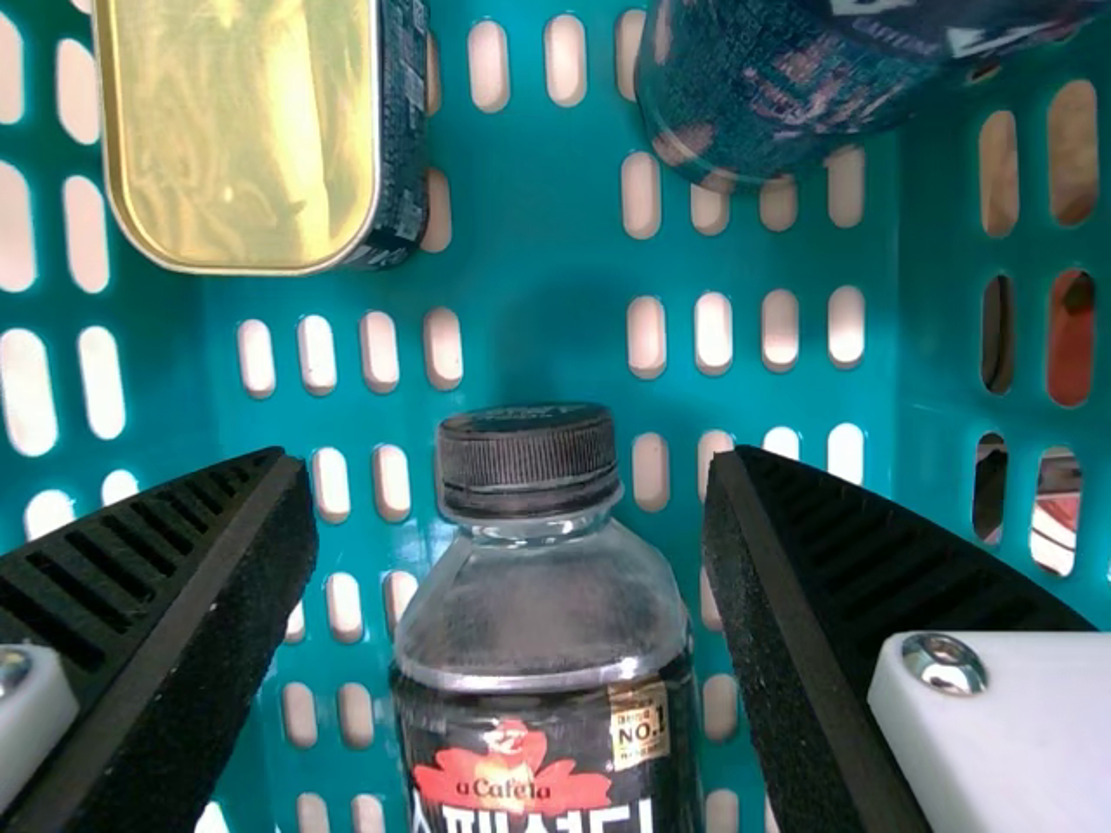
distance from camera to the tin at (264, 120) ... 133 mm
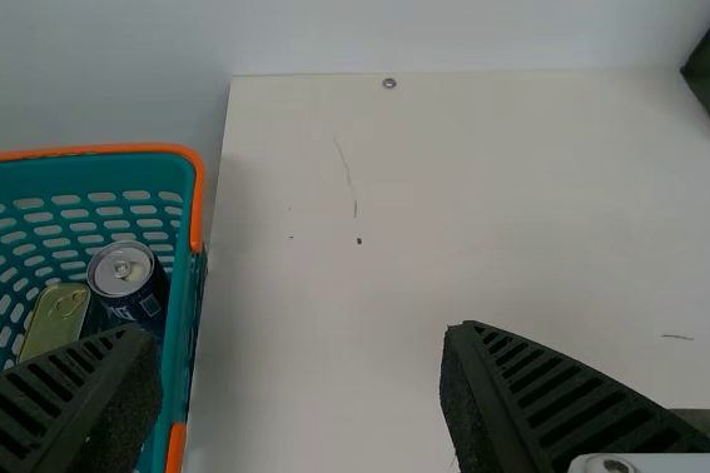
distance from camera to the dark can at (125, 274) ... 392 mm
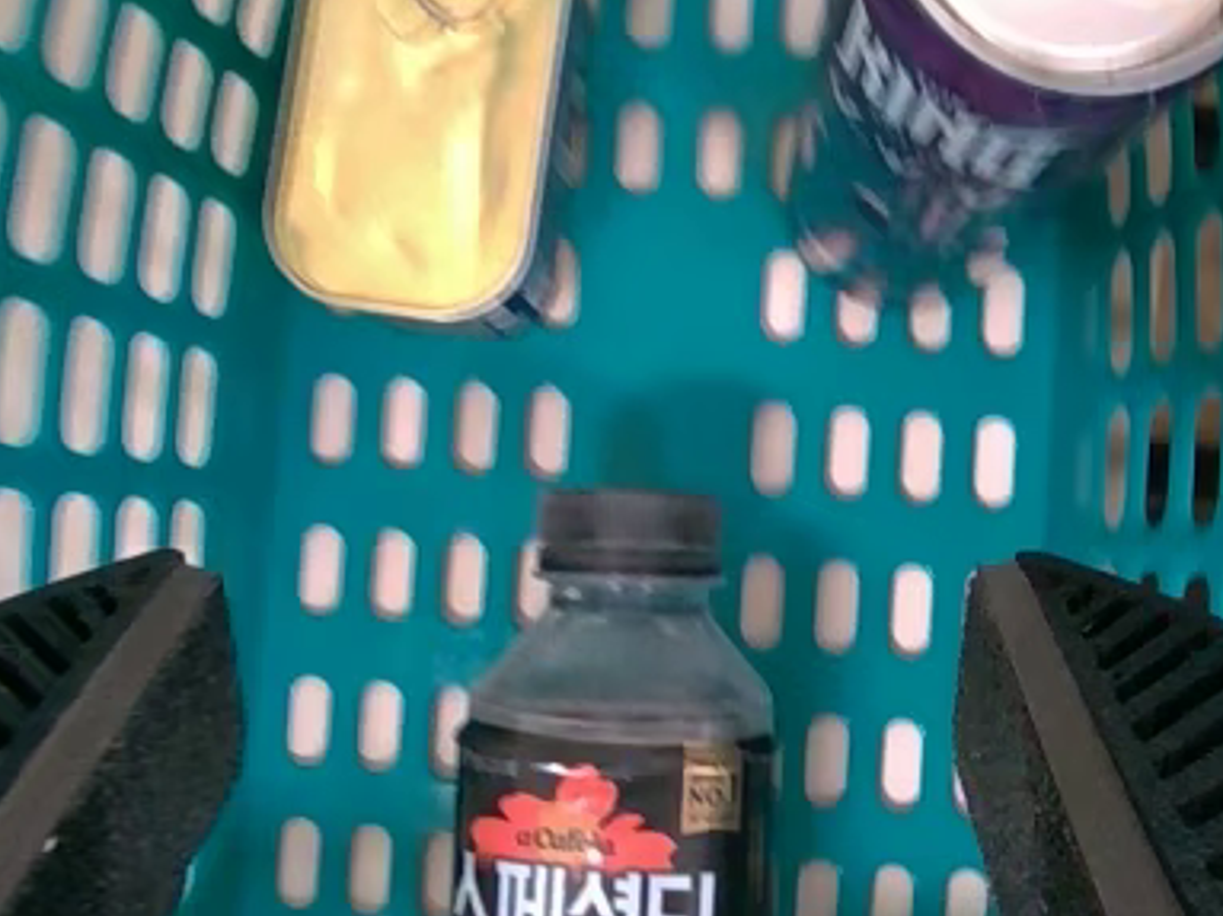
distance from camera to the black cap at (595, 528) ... 251 mm
